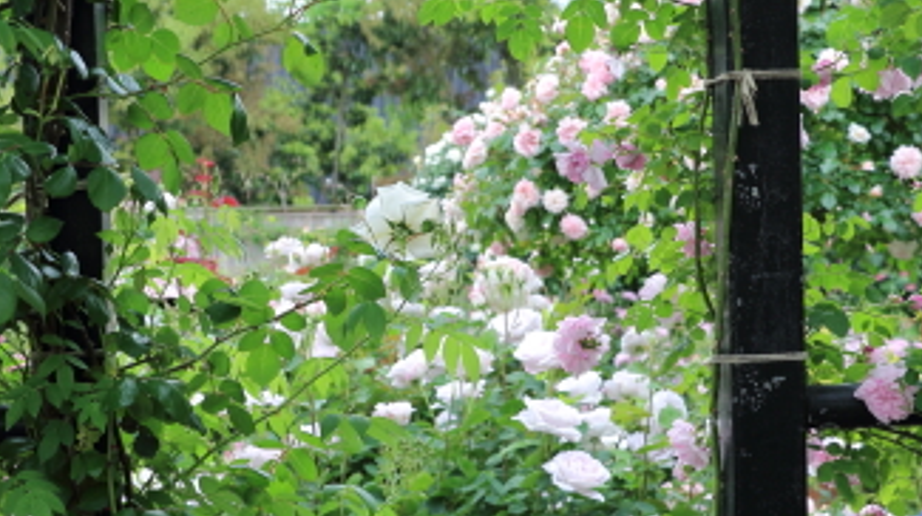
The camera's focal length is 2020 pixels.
the string tied around beam at pixel (750, 86) length (meters) = 0.11
camera-to-string tied around beam at pixel (750, 86) distance (meters) = 2.14
